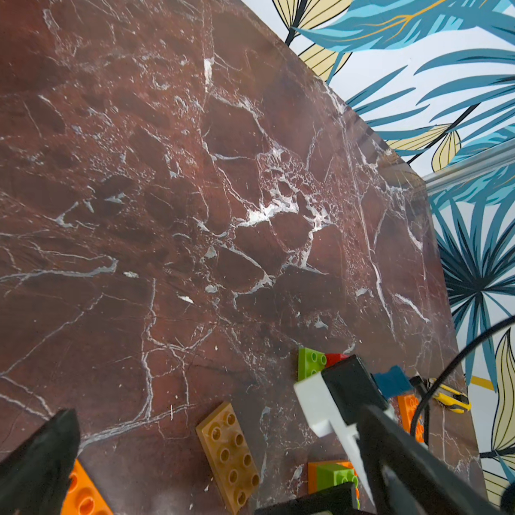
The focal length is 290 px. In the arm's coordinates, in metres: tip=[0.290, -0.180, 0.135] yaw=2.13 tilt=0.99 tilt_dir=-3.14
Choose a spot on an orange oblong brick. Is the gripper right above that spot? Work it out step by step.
Orange oblong brick: at (222, 438)
Going straight down, the gripper lands at: (98, 391)
Error right in the picture ≈ 0.092 m
Error up in the picture ≈ -0.035 m
Picture right, in the arm's axes = (cos(yaw), sin(yaw)) = (cos(2.13), sin(2.13)) = (-0.531, 0.848)
Picture up, in the arm's axes = (-sin(yaw), cos(yaw)) = (-0.848, -0.531)
Move = error right × picture right + error up × picture up = 0.092 × (-0.531, 0.848) + (-0.035) × (-0.848, -0.531) = (-0.019, 0.097) m
Goal = tip + move = (0.290, -0.180) + (-0.019, 0.097) = (0.271, -0.083) m
Distance to move = √((-0.019)² + 0.097²) = 0.099 m
Lined up (within 0.02 m)? 0.099 ≥ 0.02, so no
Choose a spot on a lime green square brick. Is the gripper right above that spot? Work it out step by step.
Lime green square brick: at (310, 358)
Going straight down, the gripper lands at: (98, 391)
Error right in the picture ≈ 0.203 m
Error up in the picture ≈ 0.018 m
Picture right, in the arm's axes = (cos(yaw), sin(yaw)) = (cos(2.13), sin(2.13)) = (-0.531, 0.848)
Picture up, in the arm's axes = (-sin(yaw), cos(yaw)) = (-0.848, -0.531)
Move = error right × picture right + error up × picture up = 0.203 × (-0.531, 0.848) + 0.018 × (-0.848, -0.531) = (-0.123, 0.163) m
Goal = tip + move = (0.290, -0.180) + (-0.123, 0.163) = (0.167, -0.017) m
Distance to move = √((-0.123)² + 0.163²) = 0.204 m
Lined up (within 0.02 m)? 0.204 ≥ 0.02, so no
